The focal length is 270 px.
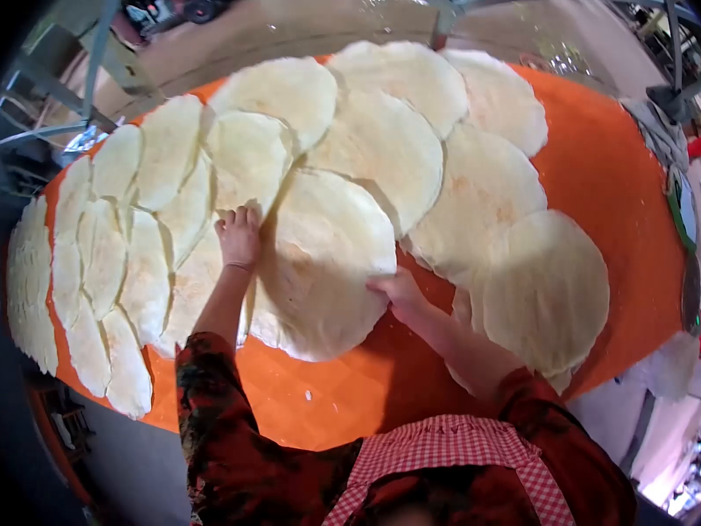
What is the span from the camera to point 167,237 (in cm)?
53.6

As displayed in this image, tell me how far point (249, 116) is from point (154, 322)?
0.553m

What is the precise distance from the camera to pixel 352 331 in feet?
1.597

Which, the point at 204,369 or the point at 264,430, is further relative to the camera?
the point at 264,430

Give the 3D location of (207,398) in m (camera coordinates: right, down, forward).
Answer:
(-0.170, 0.156, 0.252)

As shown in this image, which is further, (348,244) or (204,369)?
(348,244)

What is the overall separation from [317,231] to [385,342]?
0.255 metres

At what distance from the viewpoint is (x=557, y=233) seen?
498 mm

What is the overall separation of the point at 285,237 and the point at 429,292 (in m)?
0.306

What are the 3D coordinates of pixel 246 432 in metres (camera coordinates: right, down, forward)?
(-0.123, 0.193, 0.249)

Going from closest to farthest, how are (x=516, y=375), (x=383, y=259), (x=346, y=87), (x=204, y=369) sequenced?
(x=204, y=369) < (x=516, y=375) < (x=383, y=259) < (x=346, y=87)

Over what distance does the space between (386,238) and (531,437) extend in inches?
15.75

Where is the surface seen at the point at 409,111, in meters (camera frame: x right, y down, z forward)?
(0.131, -0.350, 0.538)

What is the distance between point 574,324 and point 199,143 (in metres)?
1.032

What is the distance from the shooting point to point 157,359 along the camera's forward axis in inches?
20.94

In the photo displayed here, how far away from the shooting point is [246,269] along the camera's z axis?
0.466m

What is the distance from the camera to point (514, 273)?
0.494 m

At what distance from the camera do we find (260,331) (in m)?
0.522

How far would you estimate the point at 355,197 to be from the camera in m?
0.507

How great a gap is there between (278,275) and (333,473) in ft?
1.215

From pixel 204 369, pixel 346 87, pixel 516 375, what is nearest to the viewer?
pixel 204 369

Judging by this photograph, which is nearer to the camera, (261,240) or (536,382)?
(536,382)

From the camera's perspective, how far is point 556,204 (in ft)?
1.694
